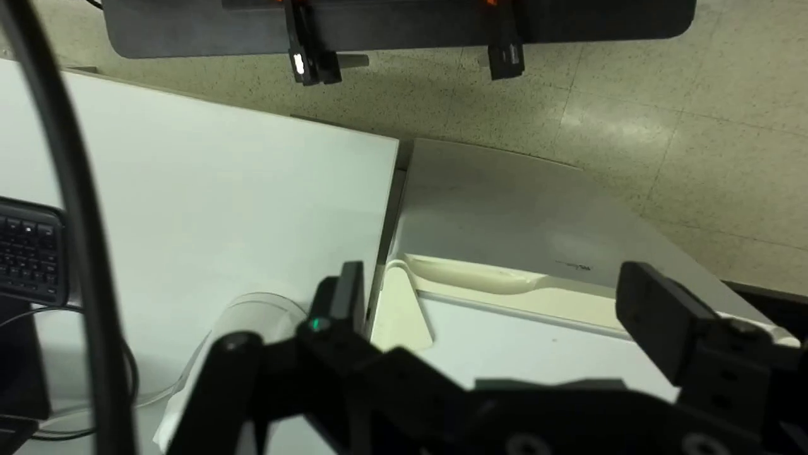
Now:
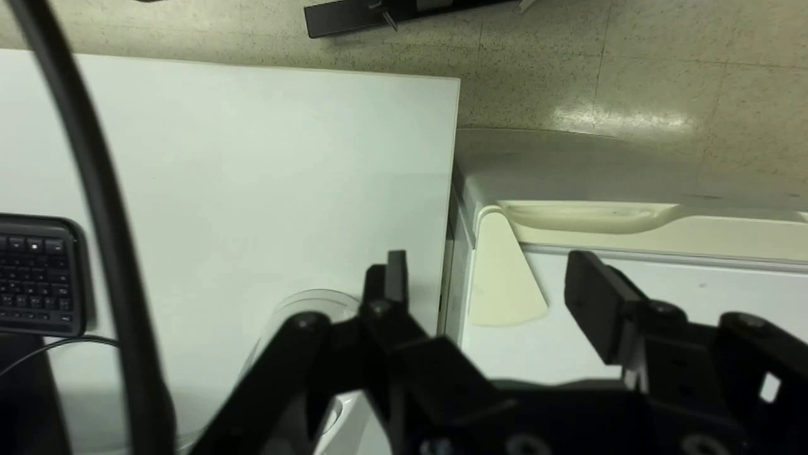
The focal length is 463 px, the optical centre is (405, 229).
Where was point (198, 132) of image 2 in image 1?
[176, 151]
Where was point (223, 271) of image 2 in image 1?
[189, 267]
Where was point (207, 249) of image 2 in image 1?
[177, 248]
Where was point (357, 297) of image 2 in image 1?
[303, 305]
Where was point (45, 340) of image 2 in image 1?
[33, 305]
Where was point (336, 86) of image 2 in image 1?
[296, 130]
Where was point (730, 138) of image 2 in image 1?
[676, 179]
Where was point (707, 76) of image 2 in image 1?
[663, 120]
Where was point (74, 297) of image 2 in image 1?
[60, 274]
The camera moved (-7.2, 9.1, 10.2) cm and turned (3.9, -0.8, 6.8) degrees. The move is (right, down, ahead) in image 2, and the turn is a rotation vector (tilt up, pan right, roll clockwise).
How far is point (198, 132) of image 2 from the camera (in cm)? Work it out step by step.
Same point in image 1: (176, 151)
Lens distortion: small
With the camera's turn undone = (176, 151) rotated by (-3.9, 0.8, -6.8) degrees = (180, 210)
Parallax in y = 210 - 132 = 78 px
Pixels from centre = 210 - 229 = -19 px
Depth = (focal length * move down - pixels from centre * move ahead) / parallax = (463 * 9.1 - (-19) * 10.2) / 78 = (4213.3 - (-193.8)) / 78 = 4407.1 / 78 = 56.5 cm
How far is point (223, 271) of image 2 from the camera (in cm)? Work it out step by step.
Same point in image 1: (189, 267)
Lens distortion: small
With the camera's turn undone = (189, 267) rotated by (-3.9, 0.8, -6.8) degrees = (203, 324)
Parallax in y = 324 - 271 = 53 px
Pixels from centre = 324 - 229 = 95 px
Depth = (focal length * move down - pixels from centre * move ahead) / parallax = (463 * 9.1 - 95 * 10.2) / 53 = (4213.3 - 969) / 53 = 3244.3 / 53 = 61.2 cm
